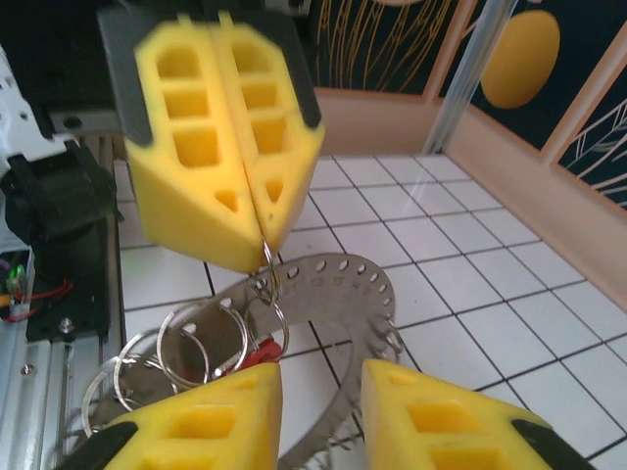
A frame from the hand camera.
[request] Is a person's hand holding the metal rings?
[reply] No, a yellow gripper is.
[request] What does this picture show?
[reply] It shows yellow robotic grippers, one of them holding metal rings, near a curved metal piece with holes above a white tiled surface.
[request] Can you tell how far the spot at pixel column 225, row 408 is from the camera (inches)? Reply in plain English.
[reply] Its depth is about 2.8 in.
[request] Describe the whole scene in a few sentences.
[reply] Yellow gripper jaws reach in from the bottom edge, while another yellow gripper at the upper left pinches a cluster of thin metal rings. A curved, flat metal piece with holes along its edge is below it, over a surface of white square tiles with dark lines. Pinkish trim and dark panels with gold and white designs are in the background, and black and metal machine parts are on the left.
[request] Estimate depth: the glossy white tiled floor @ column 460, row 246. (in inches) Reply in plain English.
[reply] It's 25.3 in away.
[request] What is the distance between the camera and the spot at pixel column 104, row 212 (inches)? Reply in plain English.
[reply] It's 15.2 in away.
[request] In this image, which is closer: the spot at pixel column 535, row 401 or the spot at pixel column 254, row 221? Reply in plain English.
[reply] The spot at pixel column 254, row 221 is the nearer one.
